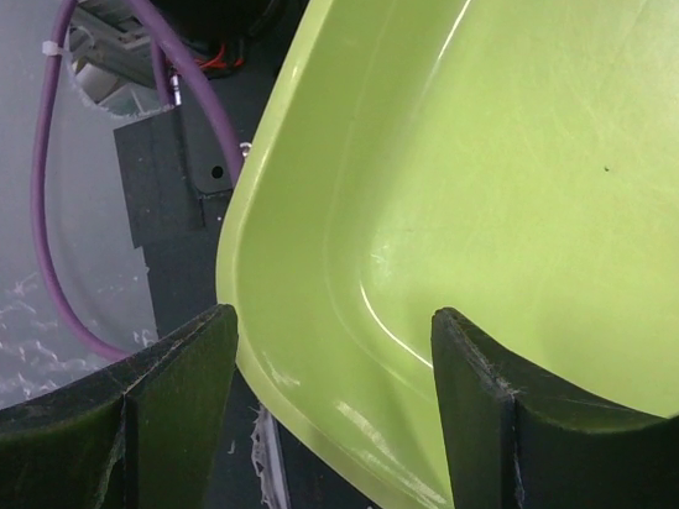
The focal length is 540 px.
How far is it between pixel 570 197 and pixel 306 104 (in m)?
0.122

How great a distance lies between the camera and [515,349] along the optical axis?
23.5 centimetres

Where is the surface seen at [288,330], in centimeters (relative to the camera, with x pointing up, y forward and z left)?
(-2.9, 20.5, 1.9)

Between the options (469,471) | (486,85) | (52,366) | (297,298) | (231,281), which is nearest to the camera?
(469,471)

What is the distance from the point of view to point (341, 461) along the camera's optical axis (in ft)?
0.572

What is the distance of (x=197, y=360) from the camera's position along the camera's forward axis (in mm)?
114

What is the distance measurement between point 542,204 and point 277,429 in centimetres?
16.3

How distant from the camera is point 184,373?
106mm

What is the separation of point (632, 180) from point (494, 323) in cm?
8.4

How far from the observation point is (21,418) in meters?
0.074

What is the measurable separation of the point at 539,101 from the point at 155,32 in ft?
0.589

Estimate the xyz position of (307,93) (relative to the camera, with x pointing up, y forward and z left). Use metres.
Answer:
(0.057, 0.188, 0.011)

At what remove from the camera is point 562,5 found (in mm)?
230

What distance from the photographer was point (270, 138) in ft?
0.598

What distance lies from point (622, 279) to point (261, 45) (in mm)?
198

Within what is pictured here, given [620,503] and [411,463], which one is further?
[411,463]

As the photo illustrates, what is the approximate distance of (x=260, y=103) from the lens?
26.2cm

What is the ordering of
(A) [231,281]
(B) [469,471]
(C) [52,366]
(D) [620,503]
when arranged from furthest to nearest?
(C) [52,366] → (A) [231,281] → (B) [469,471] → (D) [620,503]

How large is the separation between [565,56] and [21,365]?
0.327m

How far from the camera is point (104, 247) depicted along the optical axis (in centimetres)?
29.3

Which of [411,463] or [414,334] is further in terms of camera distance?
[414,334]

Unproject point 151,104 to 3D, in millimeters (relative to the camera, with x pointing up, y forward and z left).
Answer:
(79, 284, 99)
